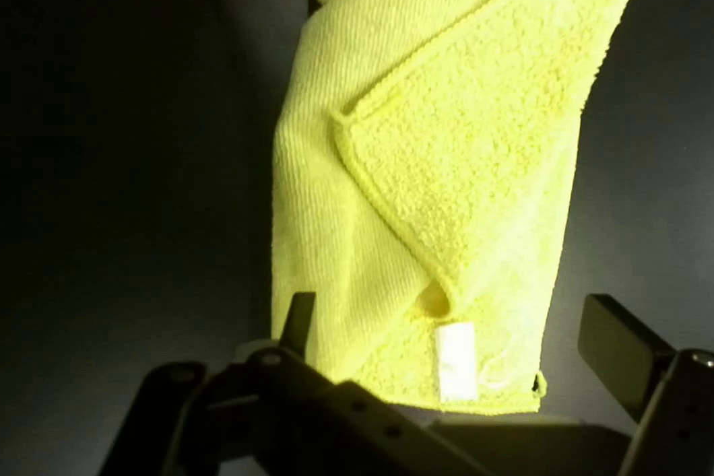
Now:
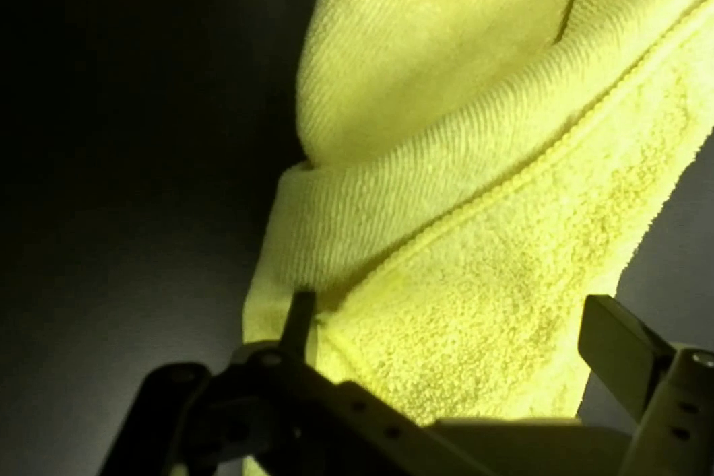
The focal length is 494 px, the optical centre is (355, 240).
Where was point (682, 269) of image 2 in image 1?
[640, 135]
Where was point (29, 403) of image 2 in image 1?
[87, 253]
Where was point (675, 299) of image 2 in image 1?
[639, 163]
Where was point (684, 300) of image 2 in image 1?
[646, 164]
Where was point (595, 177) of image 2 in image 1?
[556, 30]
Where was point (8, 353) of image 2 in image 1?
[71, 203]
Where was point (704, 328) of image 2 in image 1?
[668, 190]
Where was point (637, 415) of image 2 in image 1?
on the gripper
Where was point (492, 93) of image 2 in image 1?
out of view
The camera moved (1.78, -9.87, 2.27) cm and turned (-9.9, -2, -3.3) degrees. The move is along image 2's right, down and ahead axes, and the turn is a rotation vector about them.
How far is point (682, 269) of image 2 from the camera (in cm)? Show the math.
In image 1: (640, 135)
Lens distortion: small
With the camera's turn undone = (640, 135) rotated by (9.9, 2, 3.3) degrees = (688, 57)
Parallax in y = 57 - 269 = -212 px
Pixels from centre = 57 - 240 = -183 px
Depth = (focal length × move down - pixels from centre × move ahead) / parallax = (494 × (-9.87) - (-183) × 2.27) / (-212) = (-4875.78 - (-415.41)) / (-212) = -4460.37 / (-212) = 21.0 cm
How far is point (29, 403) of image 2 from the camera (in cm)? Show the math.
In image 1: (87, 253)
Lens distortion: small
With the camera's turn undone = (87, 253) rotated by (9.9, 2, 3.3) degrees = (108, 153)
Parallax in y = 153 - 403 = -250 px
Pixels from centre = 153 - 240 = -87 px
Depth = (focal length × move down - pixels from centre × move ahead) / parallax = (494 × (-9.87) - (-87) × 2.27) / (-250) = (-4875.78 - (-197.49)) / (-250) = -4678.29 / (-250) = 18.7 cm
